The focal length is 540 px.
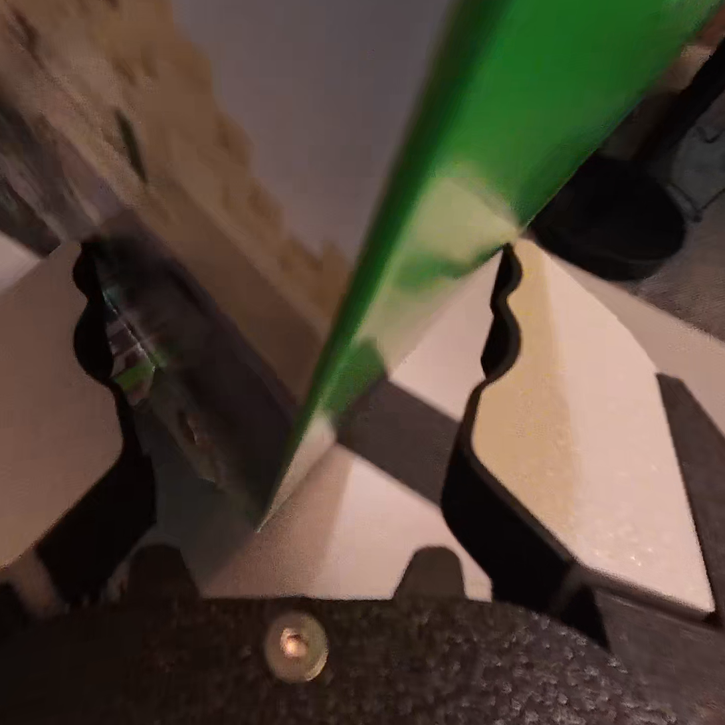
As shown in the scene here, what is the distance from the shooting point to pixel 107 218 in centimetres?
10.3

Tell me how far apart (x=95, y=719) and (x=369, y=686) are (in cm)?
2.3

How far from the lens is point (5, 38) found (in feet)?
0.28

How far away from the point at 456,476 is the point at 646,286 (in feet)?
4.74

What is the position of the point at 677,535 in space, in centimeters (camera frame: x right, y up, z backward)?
(3.6, -1.8, -7.2)

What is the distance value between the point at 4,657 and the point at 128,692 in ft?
0.04

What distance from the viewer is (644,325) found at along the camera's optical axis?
1.136 feet

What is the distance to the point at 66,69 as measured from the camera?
75mm

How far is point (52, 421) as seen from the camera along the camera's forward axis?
74mm

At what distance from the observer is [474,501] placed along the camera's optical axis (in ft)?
0.25

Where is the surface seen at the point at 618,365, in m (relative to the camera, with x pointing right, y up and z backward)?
(0.040, 0.001, -0.093)

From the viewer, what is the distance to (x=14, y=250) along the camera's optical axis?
27.5cm

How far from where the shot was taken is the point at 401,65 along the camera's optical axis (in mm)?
37

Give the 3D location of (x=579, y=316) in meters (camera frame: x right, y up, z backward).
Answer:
(0.038, 0.010, -0.103)

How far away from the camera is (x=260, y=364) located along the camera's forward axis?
0.284 ft
